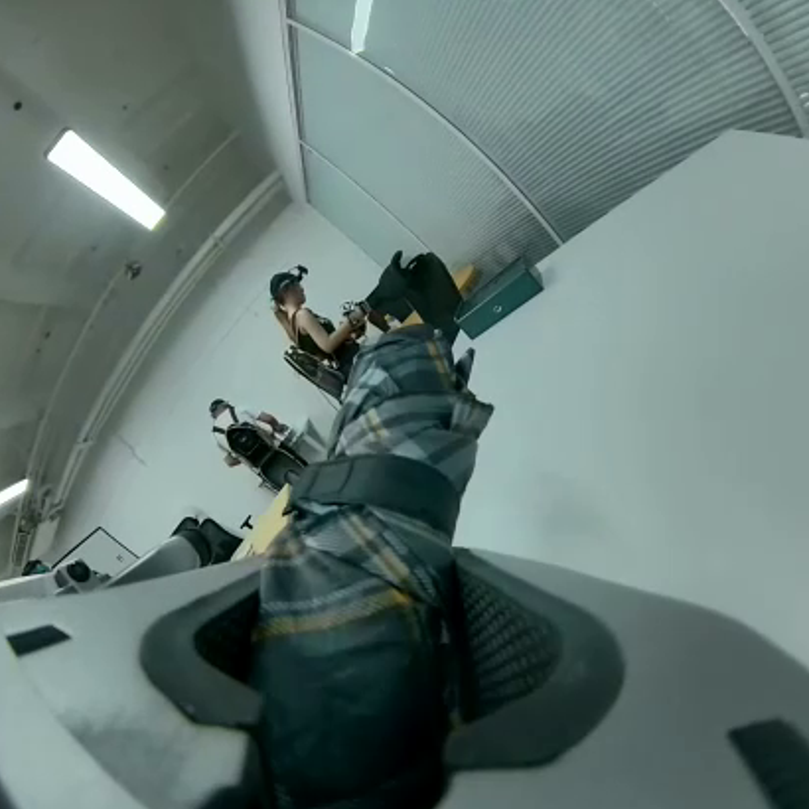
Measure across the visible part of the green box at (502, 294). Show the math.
True span ≈ 24.0 cm
Edge pixels: (459, 326), (536, 270)
Span in pixels = sqrt((536 - 459)^2 + (326 - 270)^2) = 95 px
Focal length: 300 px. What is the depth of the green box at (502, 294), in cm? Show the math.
Distance from the camera = focal length * true span / span in pixels = 300 * 24.0 / 95 = 75.8 cm
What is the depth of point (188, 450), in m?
3.024
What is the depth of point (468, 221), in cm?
154.4
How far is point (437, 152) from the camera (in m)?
1.231
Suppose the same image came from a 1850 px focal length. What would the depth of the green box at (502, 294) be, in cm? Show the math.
Distance from the camera = focal length * true span / span in pixels = 1850 * 24.0 / 95 = 467.4 cm
